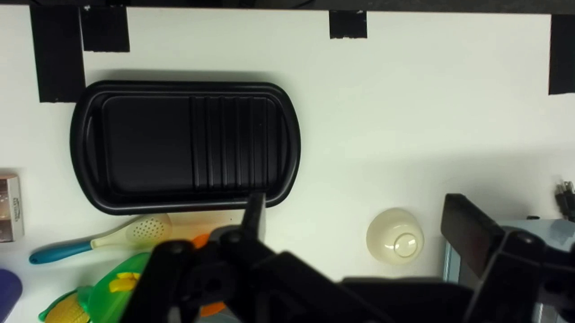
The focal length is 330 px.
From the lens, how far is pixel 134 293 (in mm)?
89

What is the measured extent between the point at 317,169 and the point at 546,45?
372 mm

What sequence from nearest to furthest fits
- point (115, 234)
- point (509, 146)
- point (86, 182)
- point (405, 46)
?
1. point (86, 182)
2. point (115, 234)
3. point (405, 46)
4. point (509, 146)

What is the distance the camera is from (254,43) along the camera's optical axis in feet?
1.322

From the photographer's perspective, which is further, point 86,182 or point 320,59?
point 320,59

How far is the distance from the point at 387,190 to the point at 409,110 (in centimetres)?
11.4

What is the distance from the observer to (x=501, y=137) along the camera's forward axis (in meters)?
0.478

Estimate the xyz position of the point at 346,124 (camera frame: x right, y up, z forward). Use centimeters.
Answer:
(7.7, 5.0, 43.7)

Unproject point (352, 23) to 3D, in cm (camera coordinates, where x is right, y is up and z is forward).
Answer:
(8.1, 17.6, 41.8)

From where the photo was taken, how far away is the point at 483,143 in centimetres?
47.4

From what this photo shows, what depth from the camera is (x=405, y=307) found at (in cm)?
8.6

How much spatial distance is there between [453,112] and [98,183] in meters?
0.464

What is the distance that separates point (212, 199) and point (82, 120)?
0.165 metres

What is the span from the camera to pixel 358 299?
78 mm

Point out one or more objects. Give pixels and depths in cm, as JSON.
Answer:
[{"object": "cream upside-down bowl", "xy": [395, 235], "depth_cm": 44.4}, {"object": "black tray", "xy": [148, 143], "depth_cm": 39.6}]

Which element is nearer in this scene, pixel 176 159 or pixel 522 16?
pixel 176 159

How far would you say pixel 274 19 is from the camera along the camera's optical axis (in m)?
0.403

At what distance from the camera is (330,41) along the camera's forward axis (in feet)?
1.369
